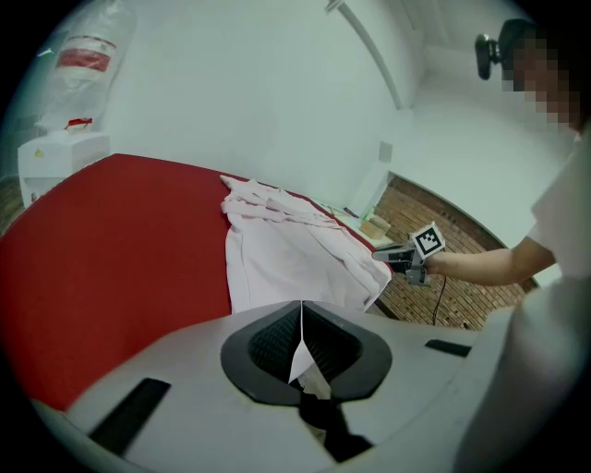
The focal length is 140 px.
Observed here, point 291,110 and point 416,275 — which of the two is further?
point 291,110

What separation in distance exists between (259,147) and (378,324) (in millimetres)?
843

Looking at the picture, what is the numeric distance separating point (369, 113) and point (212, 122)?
4.026ft

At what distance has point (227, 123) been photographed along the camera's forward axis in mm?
513

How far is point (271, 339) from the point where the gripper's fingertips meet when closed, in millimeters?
47

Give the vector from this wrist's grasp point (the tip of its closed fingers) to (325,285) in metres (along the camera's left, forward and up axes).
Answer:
(-0.042, 0.137, -0.041)

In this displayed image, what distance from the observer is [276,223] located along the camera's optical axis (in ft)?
1.238

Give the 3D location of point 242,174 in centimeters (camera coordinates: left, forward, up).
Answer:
(31.0, 70.8, 33.1)

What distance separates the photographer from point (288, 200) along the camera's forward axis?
2.293 feet

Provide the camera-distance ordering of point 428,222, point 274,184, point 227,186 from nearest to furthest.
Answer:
point 227,186 → point 274,184 → point 428,222

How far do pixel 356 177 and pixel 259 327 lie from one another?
1548 millimetres

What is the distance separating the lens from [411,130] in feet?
3.567

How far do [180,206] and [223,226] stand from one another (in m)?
0.113

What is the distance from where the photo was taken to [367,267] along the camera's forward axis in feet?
1.340

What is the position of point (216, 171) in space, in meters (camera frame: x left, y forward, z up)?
(0.410, 0.608, 0.314)

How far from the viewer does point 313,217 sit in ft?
1.902

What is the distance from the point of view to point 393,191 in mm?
1432

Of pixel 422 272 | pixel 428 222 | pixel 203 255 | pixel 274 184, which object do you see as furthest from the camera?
pixel 428 222

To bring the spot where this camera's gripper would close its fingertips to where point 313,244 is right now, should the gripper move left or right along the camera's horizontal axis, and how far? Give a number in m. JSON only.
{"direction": "right", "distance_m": 0.032}

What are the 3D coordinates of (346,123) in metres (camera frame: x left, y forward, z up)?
(-0.365, 0.870, 0.842)

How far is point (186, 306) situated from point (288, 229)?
0.967 feet

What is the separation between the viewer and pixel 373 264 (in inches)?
17.40

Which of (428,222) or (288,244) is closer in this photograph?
(288,244)

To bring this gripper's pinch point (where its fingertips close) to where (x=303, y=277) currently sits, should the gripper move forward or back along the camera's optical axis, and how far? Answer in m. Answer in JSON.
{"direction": "forward", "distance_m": 0.122}

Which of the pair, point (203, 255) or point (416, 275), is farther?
point (416, 275)

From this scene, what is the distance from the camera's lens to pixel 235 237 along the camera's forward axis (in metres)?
0.234

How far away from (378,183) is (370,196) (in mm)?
169
